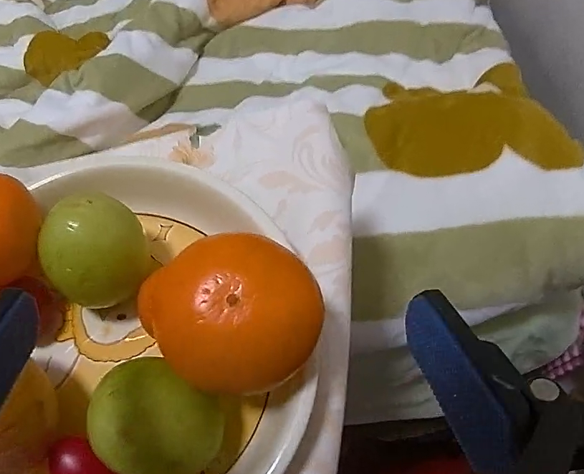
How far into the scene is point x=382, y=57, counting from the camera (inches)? Close to 22.3 in.
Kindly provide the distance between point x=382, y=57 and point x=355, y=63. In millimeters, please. Best guess: 42 mm.
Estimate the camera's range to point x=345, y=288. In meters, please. Its depth is about 0.204 m.
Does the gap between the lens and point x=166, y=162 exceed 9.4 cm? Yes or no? yes
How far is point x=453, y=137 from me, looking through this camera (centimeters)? Its depth is about 38.0 cm.
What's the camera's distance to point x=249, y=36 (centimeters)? About 62.6 cm.
